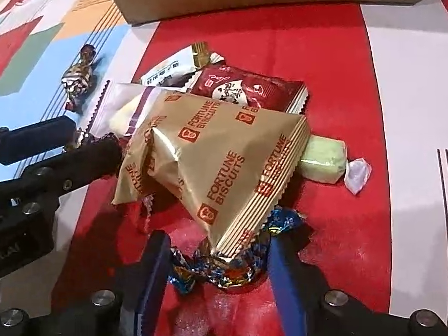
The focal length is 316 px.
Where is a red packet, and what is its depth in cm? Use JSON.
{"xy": [244, 89], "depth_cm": 15.2}
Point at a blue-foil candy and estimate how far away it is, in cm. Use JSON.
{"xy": [228, 261], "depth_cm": 10.9}
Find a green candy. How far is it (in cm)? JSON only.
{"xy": [324, 159], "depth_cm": 13.0}
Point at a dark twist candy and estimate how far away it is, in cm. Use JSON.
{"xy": [77, 80], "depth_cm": 20.8}
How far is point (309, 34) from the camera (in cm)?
18.8
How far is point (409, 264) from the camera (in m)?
0.106
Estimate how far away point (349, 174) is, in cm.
12.9
